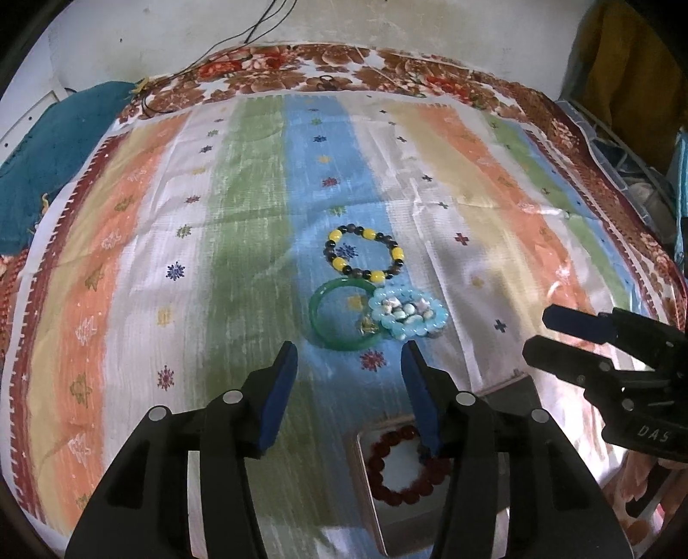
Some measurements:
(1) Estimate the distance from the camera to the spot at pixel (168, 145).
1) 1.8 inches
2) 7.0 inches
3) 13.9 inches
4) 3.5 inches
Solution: 3
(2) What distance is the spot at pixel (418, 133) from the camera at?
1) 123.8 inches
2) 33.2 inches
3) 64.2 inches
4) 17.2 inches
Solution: 4
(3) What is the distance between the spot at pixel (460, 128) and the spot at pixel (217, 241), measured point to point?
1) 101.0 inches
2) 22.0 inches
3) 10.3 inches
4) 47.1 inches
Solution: 2
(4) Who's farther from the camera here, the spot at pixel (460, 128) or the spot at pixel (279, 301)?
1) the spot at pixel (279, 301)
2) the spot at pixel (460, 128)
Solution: 2
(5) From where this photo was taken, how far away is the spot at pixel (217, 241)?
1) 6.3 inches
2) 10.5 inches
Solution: 2
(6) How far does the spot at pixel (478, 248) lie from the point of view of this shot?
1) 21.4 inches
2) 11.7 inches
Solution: 2
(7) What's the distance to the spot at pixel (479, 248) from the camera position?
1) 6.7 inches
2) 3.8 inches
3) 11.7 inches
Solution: 3
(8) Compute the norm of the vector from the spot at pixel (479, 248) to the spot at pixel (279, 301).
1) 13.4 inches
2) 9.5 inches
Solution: 2
